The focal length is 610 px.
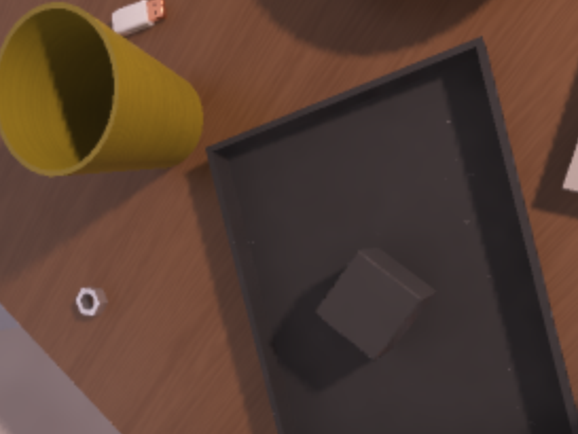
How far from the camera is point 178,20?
0.426 m

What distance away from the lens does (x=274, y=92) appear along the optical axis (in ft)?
1.303

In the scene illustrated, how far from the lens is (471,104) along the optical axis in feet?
1.139

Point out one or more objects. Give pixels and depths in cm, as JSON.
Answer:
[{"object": "tray", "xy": [432, 219], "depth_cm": 35.3}, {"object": "nut", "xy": [87, 305], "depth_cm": 45.0}, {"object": "cup", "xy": [77, 94], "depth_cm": 39.8}]

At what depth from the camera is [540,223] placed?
0.333 meters
